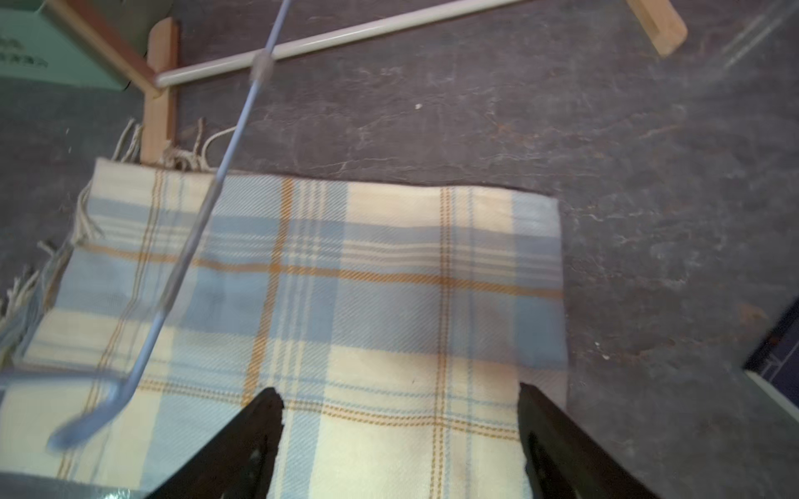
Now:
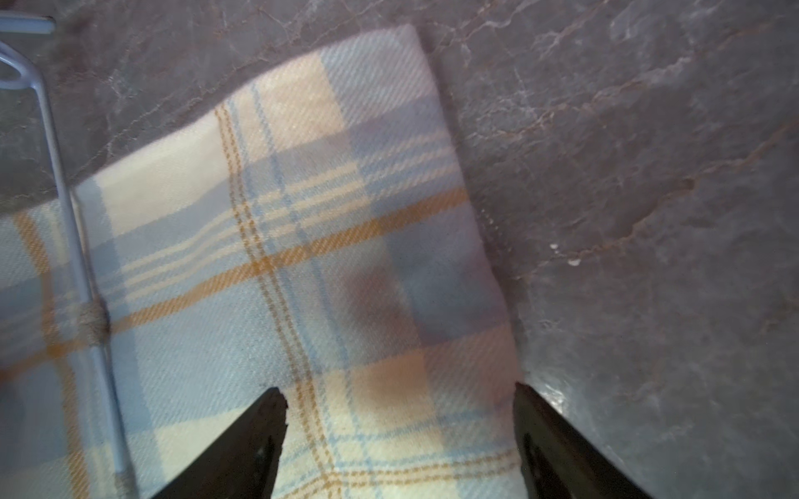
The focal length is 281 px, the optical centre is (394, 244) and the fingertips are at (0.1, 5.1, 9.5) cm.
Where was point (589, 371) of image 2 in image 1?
[600, 421]
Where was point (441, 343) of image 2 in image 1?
[528, 367]
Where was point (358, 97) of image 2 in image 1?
[522, 221]
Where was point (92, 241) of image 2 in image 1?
[327, 216]
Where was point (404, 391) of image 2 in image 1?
[504, 383]
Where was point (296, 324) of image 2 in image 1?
[450, 321]
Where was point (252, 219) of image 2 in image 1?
[449, 254]
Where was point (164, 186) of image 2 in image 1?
[390, 209]
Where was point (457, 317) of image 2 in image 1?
[539, 357]
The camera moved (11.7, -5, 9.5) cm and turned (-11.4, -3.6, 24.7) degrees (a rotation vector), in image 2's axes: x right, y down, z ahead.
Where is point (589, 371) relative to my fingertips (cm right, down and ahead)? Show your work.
Same point in image 1: (600, 421)
Lens distortion: small, but non-square pixels can throw off triangulation
Depth ≈ 12.6 cm
Right of the camera ≈ 8.8 cm
Down from the camera ≈ 5.3 cm
From the fingertips = (right, down, depth) − fingertips = (8.8, 5.3, 12.6) − (0.1, 5.1, 9.5) = (8.7, 0.2, 3.1) cm
Between the fingers? no
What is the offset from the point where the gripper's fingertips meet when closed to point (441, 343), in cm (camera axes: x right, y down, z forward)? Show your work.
Same point in image 1: (528, 367)
Lens distortion: small
Without the rotation = (528, 367) rotated by (11.4, 3.6, -24.7) degrees = (571, 241)
Disparity in x = 571 − 441 = 130 px
Pixels from centre = 571 − 394 = 177 px
Depth = (focal length × move right − pixels from centre × move ahead) / disparity = (281 × 11.7 − 177 × 9.5) / 130 = (3287.7 − 1681.5) / 130 = 1606.2 / 130 = 12.4 cm
Right of the camera ≈ 2.1 cm
Down from the camera ≈ 4.1 cm
From the fingertips = (right, down, depth) − fingertips = (2.1, 4.1, 12.4) − (0.1, 5.1, 9.5) = (2.0, -1.0, 2.9) cm
Between the fingers? no
